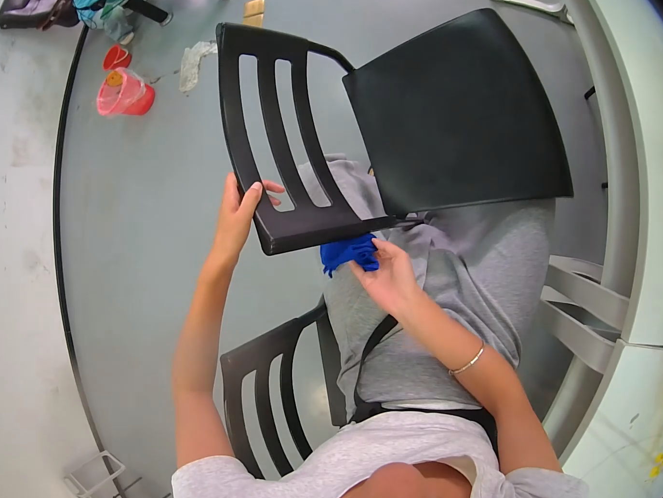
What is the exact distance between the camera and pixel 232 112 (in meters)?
0.390

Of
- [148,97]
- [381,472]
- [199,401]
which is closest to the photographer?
[381,472]

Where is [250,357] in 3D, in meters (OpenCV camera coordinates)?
(-0.119, 0.164, 0.416)

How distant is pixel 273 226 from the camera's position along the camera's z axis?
367 millimetres

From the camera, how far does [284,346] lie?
1.617ft

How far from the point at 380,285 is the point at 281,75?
1.230ft

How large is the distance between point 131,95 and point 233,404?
1446 millimetres

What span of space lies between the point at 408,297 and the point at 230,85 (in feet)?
1.315

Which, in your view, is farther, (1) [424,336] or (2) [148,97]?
(2) [148,97]

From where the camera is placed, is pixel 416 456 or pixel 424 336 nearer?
pixel 416 456

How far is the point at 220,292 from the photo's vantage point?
0.367m

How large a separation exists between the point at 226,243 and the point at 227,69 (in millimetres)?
269

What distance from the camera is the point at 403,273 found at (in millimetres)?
411

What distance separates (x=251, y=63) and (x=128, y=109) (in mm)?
1365

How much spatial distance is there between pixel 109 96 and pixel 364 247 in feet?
5.060

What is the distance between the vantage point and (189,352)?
0.349 metres

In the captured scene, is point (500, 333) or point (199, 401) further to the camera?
point (500, 333)

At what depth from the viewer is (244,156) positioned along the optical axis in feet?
1.292

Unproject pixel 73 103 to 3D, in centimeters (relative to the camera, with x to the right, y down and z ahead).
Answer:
(-188.4, -119.0, 141.4)

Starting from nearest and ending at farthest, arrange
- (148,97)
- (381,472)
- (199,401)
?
(381,472)
(199,401)
(148,97)

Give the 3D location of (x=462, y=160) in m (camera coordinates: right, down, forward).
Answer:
(0.260, -0.171, 0.524)

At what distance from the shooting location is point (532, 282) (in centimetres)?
44.0

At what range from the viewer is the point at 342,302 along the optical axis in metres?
0.532
